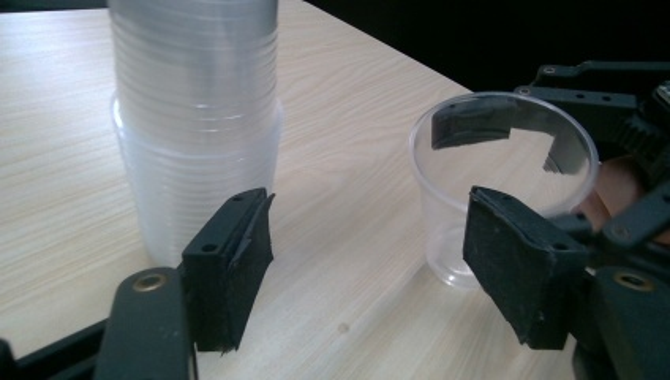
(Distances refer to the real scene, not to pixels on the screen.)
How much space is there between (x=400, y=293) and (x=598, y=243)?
5.07 inches

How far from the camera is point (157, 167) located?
13.6 centimetres

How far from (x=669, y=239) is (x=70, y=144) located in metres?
0.335

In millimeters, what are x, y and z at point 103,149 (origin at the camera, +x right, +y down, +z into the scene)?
(-165, -29, 244)

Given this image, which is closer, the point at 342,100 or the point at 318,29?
the point at 342,100

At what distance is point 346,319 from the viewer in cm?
19.5

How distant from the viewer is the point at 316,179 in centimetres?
27.4

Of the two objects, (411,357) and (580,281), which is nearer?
(580,281)

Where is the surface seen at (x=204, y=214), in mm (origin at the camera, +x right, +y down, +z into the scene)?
(-59, 11, 156)

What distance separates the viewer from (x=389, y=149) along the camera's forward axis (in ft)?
1.081

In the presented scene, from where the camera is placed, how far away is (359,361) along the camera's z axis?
0.588ft

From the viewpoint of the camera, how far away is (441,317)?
0.210m

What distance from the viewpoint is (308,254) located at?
221 millimetres

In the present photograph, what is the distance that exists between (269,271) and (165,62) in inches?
5.23

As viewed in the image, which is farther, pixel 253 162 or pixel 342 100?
pixel 342 100

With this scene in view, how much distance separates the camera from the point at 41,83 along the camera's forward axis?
0.280m

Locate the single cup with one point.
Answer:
(496, 181)
